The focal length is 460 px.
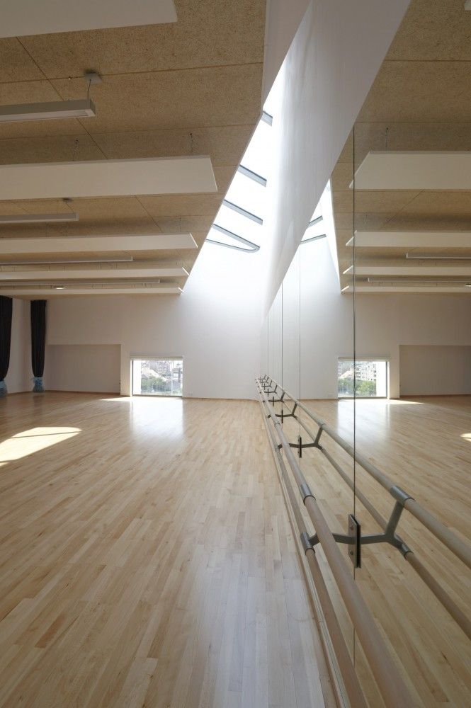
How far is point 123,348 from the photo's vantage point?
15.0 metres

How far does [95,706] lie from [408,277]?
1.91m

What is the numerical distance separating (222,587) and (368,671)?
5.18 feet

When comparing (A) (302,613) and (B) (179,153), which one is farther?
(B) (179,153)

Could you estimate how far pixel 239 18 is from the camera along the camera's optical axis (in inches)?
108

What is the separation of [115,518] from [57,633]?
1586 mm

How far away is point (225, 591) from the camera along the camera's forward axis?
103 inches

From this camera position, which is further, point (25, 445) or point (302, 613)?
point (25, 445)

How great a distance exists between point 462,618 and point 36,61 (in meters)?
3.91

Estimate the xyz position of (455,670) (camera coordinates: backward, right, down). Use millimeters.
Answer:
(-711, 344, 494)

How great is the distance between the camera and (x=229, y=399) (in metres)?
14.3

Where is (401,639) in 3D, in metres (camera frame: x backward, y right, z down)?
(-0.92, 0.33, 0.58)

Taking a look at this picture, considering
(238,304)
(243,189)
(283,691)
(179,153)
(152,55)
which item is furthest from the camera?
(238,304)

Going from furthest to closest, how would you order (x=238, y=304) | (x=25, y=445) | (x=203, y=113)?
(x=238, y=304) → (x=25, y=445) → (x=203, y=113)

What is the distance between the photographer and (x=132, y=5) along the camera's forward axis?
8.02 feet

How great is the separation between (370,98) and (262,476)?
451cm

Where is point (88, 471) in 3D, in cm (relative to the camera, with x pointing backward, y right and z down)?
(-534, -172, 138)

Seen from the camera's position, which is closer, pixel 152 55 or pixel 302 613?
pixel 302 613

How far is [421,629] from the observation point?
783 millimetres

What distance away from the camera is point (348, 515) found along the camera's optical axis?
4.63 ft

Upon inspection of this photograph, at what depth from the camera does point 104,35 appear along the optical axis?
2947 millimetres

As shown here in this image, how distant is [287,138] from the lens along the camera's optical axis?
4.95m

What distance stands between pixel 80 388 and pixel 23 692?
50.9 ft
